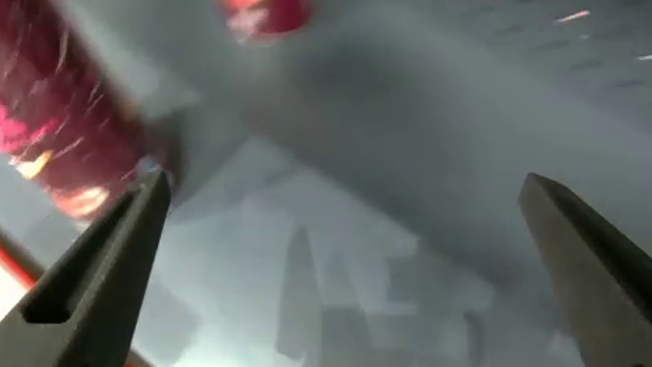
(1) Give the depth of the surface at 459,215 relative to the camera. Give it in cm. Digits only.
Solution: 28.4
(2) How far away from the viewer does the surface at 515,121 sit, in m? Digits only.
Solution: 0.315
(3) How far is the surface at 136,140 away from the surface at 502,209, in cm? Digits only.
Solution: 21.6
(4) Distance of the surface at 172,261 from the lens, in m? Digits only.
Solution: 0.267
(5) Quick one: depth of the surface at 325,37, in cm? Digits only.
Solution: 34.7
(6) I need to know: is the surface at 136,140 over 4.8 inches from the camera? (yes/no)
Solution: yes
